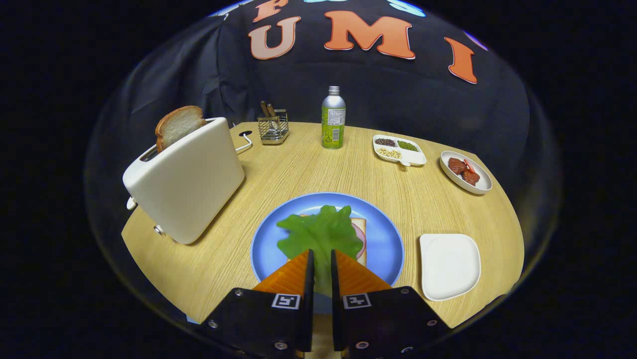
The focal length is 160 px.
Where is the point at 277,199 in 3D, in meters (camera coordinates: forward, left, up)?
(0.304, 0.086, -0.029)

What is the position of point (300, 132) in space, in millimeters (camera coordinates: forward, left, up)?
(579, 84, 228)

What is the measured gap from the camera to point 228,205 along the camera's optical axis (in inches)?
11.24

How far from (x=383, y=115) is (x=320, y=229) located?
652 millimetres

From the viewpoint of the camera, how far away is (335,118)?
0.393m

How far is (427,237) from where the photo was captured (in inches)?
8.76

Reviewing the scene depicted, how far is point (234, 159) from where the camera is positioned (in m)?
0.276

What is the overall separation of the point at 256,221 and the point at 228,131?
0.189m

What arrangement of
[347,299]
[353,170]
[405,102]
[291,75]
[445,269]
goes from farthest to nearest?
1. [291,75]
2. [405,102]
3. [353,170]
4. [445,269]
5. [347,299]

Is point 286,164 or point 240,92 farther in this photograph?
point 240,92

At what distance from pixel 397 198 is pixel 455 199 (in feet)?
0.559

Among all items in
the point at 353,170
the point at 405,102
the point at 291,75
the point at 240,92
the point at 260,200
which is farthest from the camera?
the point at 240,92

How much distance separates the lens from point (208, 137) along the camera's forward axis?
194 mm

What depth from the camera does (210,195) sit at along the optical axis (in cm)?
23.0

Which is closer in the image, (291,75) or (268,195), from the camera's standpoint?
(268,195)

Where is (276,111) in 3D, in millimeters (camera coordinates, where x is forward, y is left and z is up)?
(463, 148, 277)

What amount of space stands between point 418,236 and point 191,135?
0.404 meters

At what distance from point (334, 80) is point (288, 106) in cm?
28.6

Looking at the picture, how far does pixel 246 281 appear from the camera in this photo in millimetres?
169

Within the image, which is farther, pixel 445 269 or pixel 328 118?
pixel 328 118

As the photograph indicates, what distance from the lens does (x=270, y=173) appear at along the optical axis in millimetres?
373

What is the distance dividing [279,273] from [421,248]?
0.216 m

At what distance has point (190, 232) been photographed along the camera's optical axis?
18.9 cm
